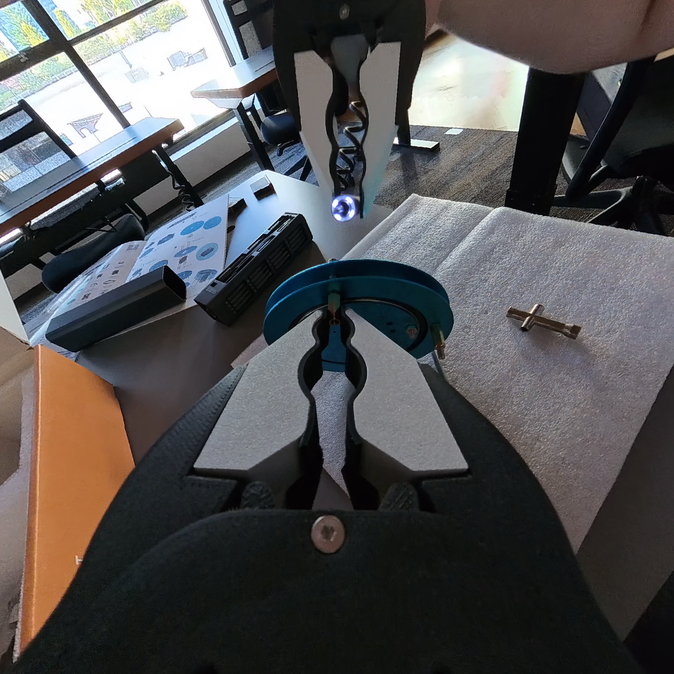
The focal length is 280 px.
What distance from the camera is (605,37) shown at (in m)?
0.24

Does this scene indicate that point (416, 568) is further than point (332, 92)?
No

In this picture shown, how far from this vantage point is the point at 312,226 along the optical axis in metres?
0.41

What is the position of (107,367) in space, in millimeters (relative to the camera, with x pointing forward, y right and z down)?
(369, -299, 39)

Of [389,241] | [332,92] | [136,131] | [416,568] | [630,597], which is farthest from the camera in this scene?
[136,131]

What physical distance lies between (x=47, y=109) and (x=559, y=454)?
3.68 meters

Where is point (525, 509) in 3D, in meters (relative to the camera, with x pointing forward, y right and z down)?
(0.057, 0.038, 0.035)

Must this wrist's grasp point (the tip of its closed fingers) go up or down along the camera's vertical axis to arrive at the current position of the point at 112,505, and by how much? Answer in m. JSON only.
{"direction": "down", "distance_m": 0.049}

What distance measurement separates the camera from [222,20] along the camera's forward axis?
8.062 ft

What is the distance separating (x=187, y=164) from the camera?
8.966 feet

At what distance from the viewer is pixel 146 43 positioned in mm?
2353

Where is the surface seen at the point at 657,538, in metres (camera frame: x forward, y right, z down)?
(0.135, 0.153, 0.096)

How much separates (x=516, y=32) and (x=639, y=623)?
0.40 m

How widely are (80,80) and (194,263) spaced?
10.437ft

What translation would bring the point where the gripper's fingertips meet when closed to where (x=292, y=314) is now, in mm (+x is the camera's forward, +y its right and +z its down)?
(5, -24, 2)

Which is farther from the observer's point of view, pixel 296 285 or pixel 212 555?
pixel 296 285

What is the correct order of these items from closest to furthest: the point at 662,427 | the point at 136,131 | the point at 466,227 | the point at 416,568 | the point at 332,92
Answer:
1. the point at 416,568
2. the point at 662,427
3. the point at 332,92
4. the point at 466,227
5. the point at 136,131

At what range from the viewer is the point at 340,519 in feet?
0.17

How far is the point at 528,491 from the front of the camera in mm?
60

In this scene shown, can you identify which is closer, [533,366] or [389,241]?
[533,366]

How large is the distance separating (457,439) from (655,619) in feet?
0.51

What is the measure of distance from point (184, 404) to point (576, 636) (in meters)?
0.31

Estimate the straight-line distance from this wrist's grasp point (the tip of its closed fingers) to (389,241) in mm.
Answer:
212

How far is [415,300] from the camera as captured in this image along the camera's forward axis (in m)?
0.15

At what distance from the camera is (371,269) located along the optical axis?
0.459 ft

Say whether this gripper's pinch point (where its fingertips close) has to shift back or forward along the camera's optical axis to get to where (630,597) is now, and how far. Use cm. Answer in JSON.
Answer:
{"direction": "back", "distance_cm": 2.6}
